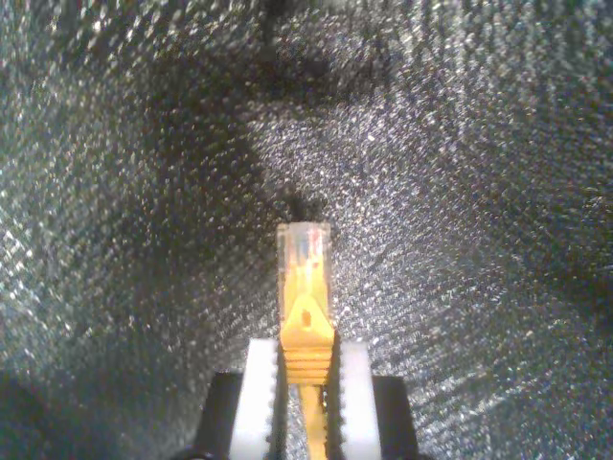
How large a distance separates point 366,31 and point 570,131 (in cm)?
14.3

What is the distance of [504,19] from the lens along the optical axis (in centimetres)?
36.0

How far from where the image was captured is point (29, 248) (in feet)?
1.17

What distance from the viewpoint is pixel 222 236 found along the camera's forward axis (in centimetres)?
36.0

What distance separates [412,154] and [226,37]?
5.27 inches

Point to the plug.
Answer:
(304,251)

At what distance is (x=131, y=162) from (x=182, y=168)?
30 mm

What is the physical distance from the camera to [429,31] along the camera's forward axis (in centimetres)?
35.9

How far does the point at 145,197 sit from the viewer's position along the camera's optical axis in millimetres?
357

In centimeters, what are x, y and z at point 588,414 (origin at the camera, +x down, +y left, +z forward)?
(11.9, -17.6, 37.6)

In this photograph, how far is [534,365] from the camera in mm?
374

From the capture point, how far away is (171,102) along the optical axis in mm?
354

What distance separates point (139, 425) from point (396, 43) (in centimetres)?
28.3

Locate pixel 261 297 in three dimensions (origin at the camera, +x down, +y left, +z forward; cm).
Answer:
(4.3, 3.2, 36.3)

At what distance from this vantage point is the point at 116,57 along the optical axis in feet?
1.15
